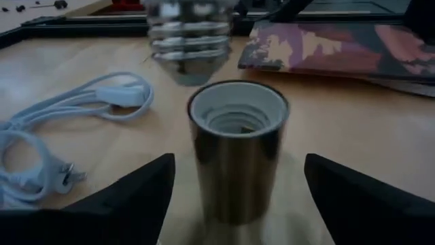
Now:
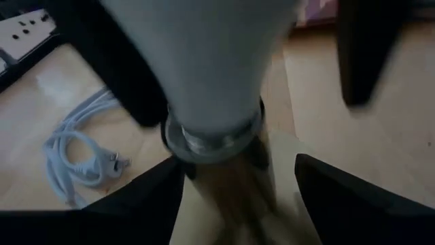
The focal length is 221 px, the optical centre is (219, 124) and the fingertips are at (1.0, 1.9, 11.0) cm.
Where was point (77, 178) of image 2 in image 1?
[10, 190]
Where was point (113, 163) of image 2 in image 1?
[64, 176]
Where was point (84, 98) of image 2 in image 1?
[44, 98]
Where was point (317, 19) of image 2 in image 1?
[301, 68]
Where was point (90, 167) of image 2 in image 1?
[32, 177]
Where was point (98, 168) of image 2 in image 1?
[43, 179]
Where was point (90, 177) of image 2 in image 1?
[27, 190]
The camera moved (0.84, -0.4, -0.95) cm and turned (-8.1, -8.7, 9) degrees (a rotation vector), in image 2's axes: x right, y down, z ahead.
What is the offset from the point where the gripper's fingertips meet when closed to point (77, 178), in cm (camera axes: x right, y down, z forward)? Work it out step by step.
Same point in image 1: (10, 190)
Lens distortion: small
Without the rotation = (10, 190) rotated by (8.1, 8.7, -9) degrees = (80, 176)
Disparity in x = 80 - 77 = 3 px, too small to triangulate
Depth ≈ 19.0 cm
Right of the camera ≈ -12.4 cm
Down from the camera ≈ 4.7 cm
Offset = (right, down, depth) - fingertips = (-12.4, 4.7, 19.0) - (1.0, 1.9, 11.0) = (-13.4, 2.8, 8.0) cm
Is that point where the fingertips would close? no
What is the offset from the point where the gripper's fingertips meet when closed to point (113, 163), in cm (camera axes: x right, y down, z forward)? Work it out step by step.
Same point in image 1: (64, 176)
Lens distortion: small
Without the rotation = (64, 176) rotated by (8.1, 8.7, -9) degrees = (119, 159)
Disparity in x = 119 - 113 = 6 px, too small to triangulate
Depth ≈ 18.1 cm
Right of the camera = (x - centre x) * depth / focal length = (113 - 219) * 18.1 / 221 = -8.7 cm
Down from the camera = (y - centre y) * depth / focal length = (163 - 124) * 18.1 / 221 = 3.2 cm
Offset = (right, down, depth) - fingertips = (-8.7, 3.2, 18.1) - (1.0, 1.9, 11.0) = (-9.7, 1.3, 7.1) cm
Is that point where the fingertips would close? no
